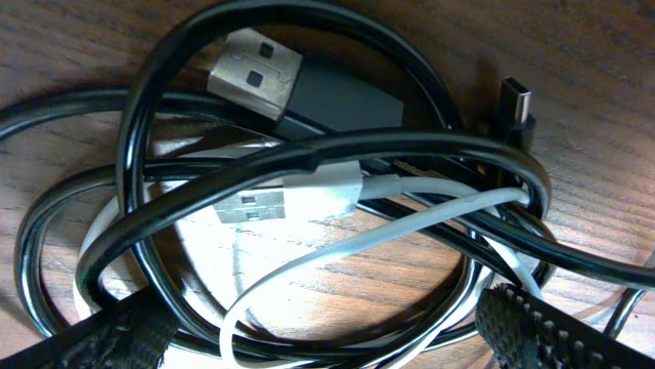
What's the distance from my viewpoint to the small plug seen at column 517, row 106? Maybe 7.4 cm.
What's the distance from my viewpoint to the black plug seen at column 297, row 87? Maybe 6.7 cm.
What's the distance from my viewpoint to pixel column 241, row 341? Maybe 11.4 cm.
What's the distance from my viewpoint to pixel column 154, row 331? Maybe 8.6 cm.
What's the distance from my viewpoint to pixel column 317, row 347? Maybe 12.6 cm.
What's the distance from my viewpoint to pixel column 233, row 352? Maybe 11.2 cm.
